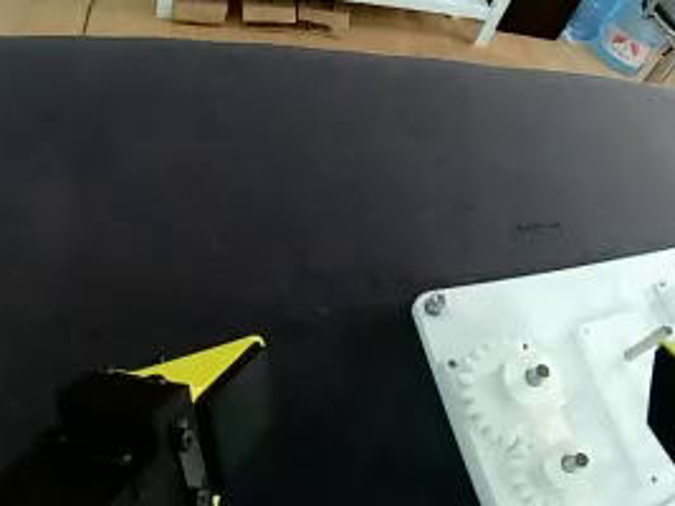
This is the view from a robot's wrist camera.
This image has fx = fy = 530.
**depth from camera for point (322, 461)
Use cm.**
25.2cm

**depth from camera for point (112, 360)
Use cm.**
25.0cm

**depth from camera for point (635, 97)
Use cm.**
52.0cm

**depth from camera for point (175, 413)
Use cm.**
8.0cm

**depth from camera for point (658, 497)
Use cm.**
26.0cm

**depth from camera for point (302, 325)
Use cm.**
28.8cm

